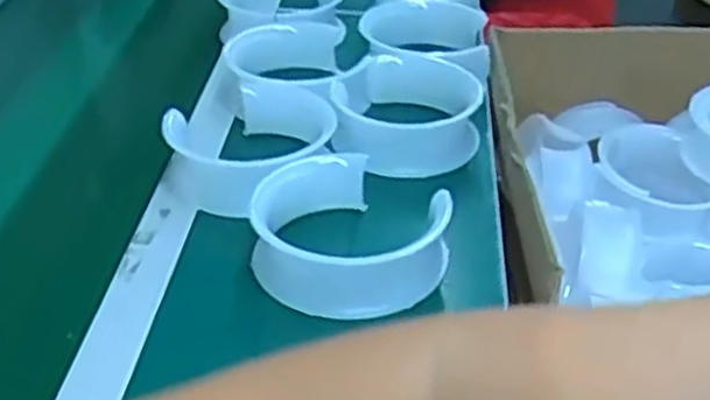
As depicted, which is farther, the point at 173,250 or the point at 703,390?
the point at 173,250

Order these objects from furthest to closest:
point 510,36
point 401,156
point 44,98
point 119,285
point 44,98
point 510,36
point 401,156
point 119,285

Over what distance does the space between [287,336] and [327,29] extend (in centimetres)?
38.4

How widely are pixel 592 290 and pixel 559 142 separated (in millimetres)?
248

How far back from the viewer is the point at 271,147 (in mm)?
832

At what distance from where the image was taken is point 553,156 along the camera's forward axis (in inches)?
36.76

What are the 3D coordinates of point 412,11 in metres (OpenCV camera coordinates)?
(0.062, -0.204, 0.959)

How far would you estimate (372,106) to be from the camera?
86.7 cm

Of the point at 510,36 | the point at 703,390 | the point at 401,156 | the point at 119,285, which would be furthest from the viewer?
the point at 510,36

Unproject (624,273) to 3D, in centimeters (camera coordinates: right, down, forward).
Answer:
(23.2, 6.3, 75.2)

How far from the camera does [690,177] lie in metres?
0.88

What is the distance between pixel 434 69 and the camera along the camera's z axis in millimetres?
852

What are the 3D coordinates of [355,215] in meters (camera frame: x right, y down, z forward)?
(0.000, 0.013, 0.720)

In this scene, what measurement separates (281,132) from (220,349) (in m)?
0.23

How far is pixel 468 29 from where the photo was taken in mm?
975

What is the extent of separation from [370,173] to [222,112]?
188 mm

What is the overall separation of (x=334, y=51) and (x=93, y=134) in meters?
0.95

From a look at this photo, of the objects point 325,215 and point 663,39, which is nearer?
point 325,215

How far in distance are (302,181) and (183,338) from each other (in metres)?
0.15

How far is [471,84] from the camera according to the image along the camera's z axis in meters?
0.85

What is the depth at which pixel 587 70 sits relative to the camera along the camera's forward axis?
0.97 m

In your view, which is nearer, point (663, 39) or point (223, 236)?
point (223, 236)

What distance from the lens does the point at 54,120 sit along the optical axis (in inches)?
68.22
